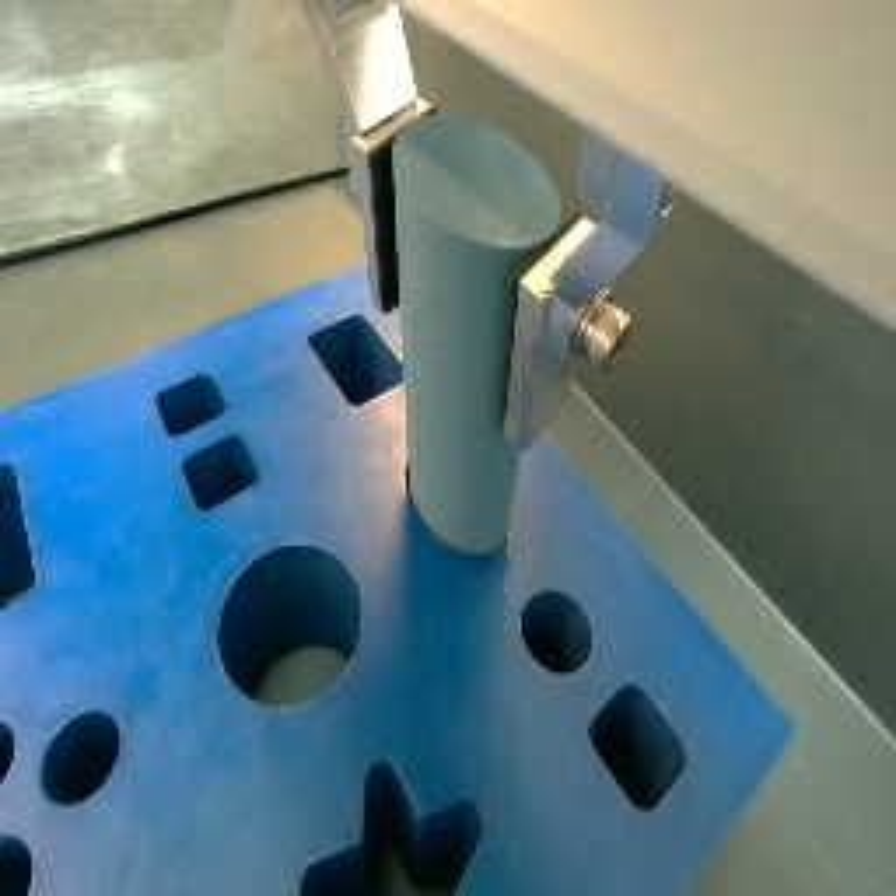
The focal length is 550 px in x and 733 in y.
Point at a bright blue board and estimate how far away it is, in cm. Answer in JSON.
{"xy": [442, 719], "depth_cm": 15.4}
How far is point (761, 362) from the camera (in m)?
0.236
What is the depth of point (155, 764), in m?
0.142
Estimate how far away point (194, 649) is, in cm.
16.0
